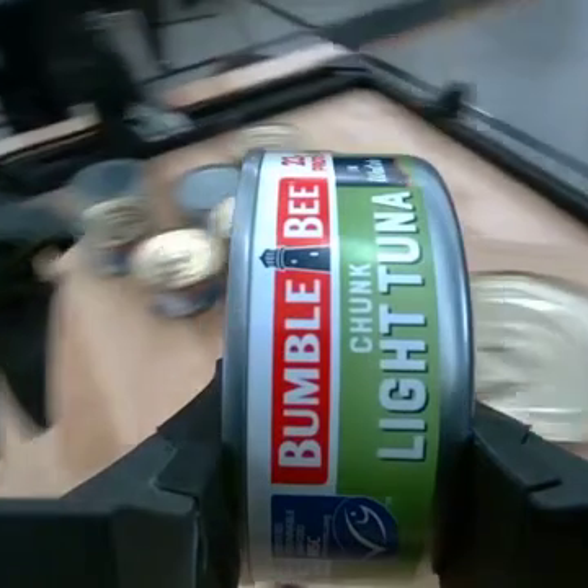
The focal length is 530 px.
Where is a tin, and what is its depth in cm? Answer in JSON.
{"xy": [353, 353], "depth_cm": 7.5}
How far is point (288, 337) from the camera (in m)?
0.07
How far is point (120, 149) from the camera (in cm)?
69.5
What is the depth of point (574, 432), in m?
0.38
